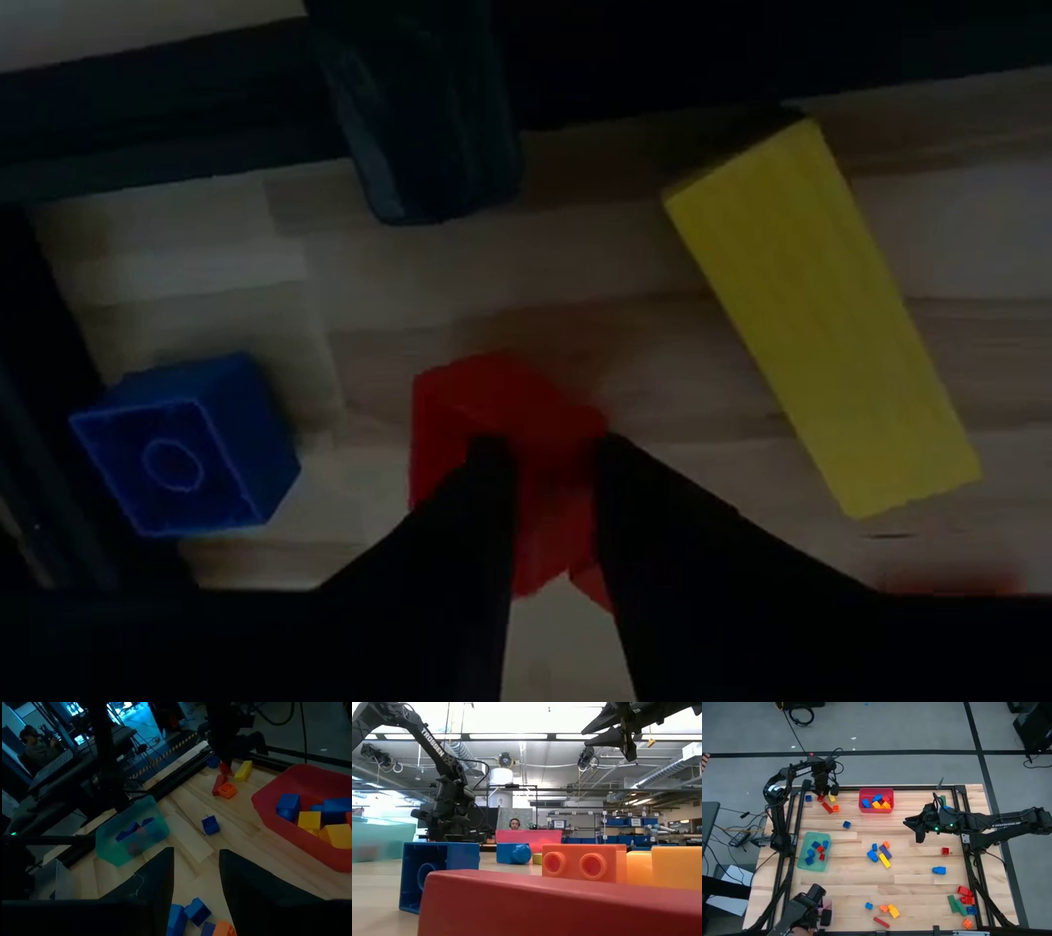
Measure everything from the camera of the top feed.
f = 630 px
The long yellow block at (820, 310): lateral and vertical shift needed to align the TCP in meters? Roughly is fine.
Answer: 0.04 meters to the right / 0.03 meters up
Quick one: depth of the small blue block at (182, 465) in meters? Roughly is fine.
Answer: 0.13 meters
What's the sideways correction so the jaws line up with the small blue block at (182, 465) in meters? Roughly is fine.
Answer: 0.08 meters to the left
For this image, determine the depth of the long yellow block at (820, 310). Use meters. Roughly is fine.
Answer: 0.10 meters
